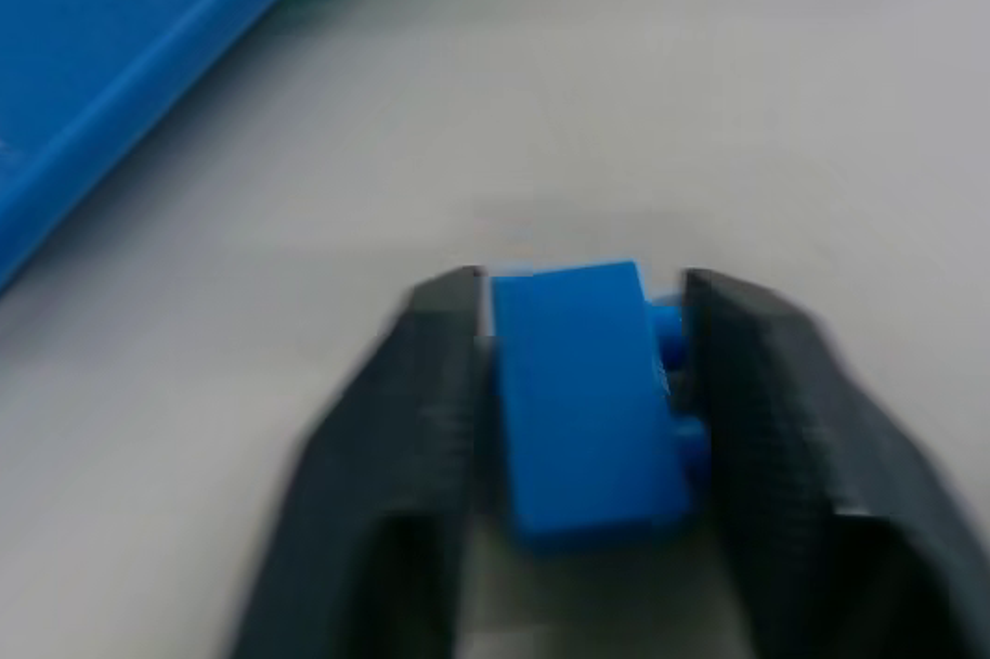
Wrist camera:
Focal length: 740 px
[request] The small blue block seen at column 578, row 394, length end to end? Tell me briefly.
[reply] 0.031 m or so.
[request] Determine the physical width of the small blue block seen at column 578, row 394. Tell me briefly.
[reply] Maybe 0.019 m.
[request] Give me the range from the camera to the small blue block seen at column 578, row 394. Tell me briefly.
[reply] Close to 0.082 m.
